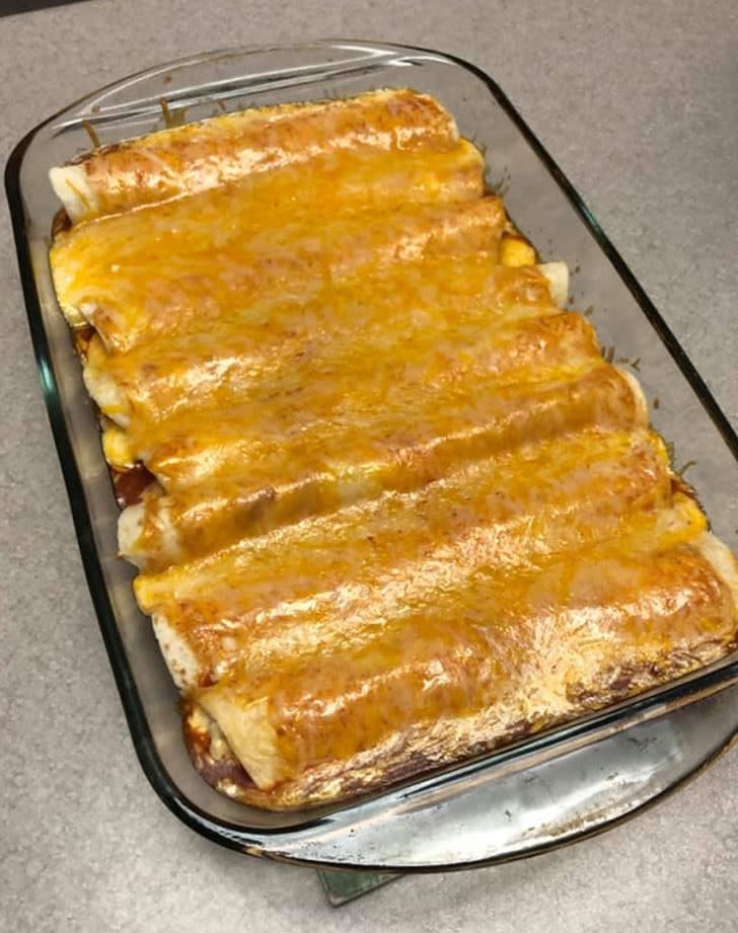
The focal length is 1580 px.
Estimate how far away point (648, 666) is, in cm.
56.7
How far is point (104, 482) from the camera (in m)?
0.595
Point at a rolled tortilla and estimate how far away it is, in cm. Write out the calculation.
Position in the image: (407, 547)
Endpoints: (159, 628), (666, 462)
Span in pixels = √((666 − 159)² + (628 − 462)²) = 533 px
Real span ≈ 19.5 cm
Depth = focal length × real span ÷ span in pixels = 1580 × 19.5 ÷ 533 = 57.8 cm
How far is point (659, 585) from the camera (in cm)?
57.7
